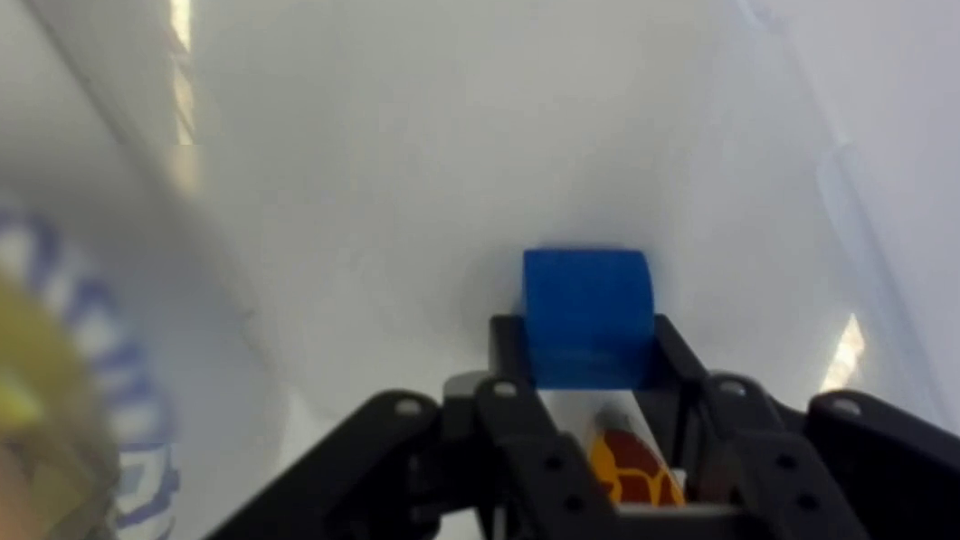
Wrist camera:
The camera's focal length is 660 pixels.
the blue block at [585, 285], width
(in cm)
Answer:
3.0 cm
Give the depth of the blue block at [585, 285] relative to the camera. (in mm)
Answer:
158 mm
